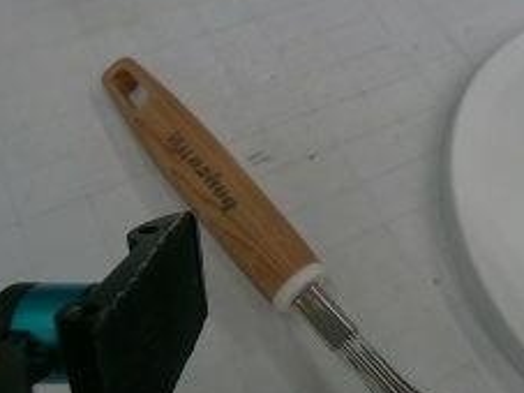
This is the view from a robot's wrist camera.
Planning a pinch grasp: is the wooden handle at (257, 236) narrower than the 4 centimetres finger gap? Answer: Yes
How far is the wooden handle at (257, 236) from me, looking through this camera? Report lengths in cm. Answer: 15.7
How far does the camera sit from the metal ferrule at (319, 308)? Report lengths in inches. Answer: 6.1
